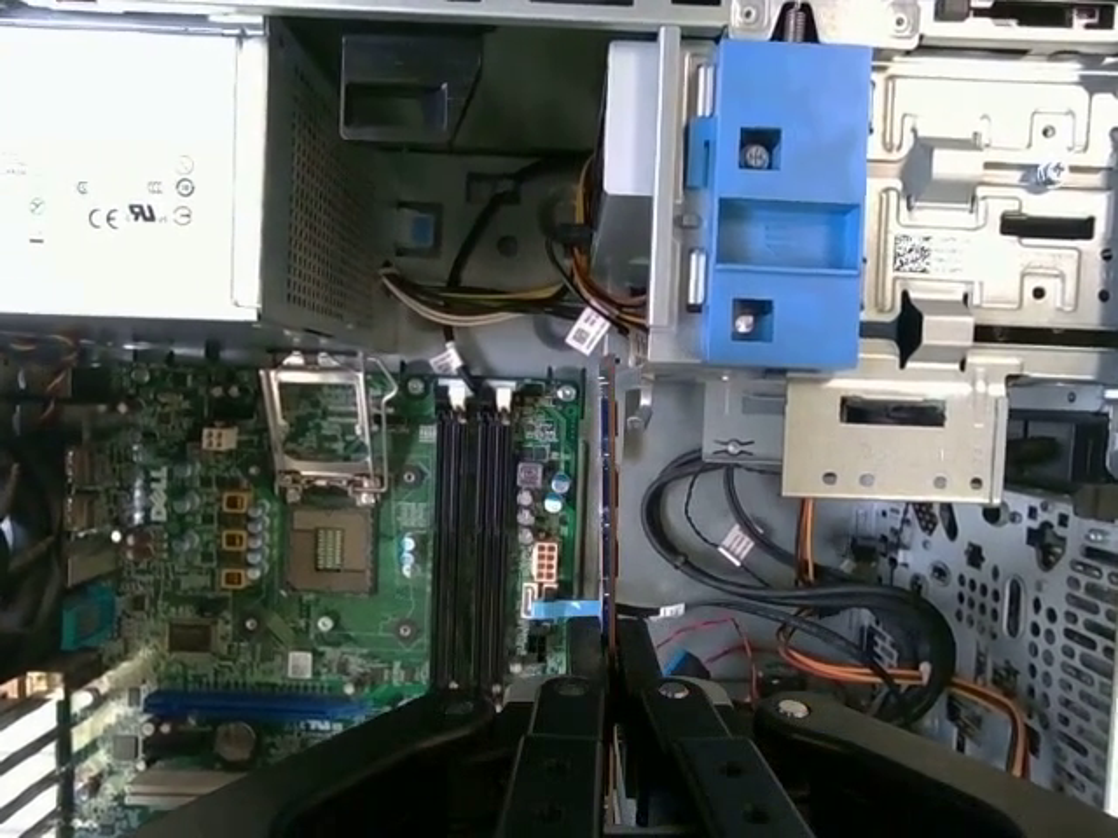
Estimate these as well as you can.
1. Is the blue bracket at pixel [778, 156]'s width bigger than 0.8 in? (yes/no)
Yes.
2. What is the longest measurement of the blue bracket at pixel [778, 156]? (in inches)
3.2 in.
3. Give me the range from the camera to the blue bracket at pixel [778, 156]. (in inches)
6.9 in.
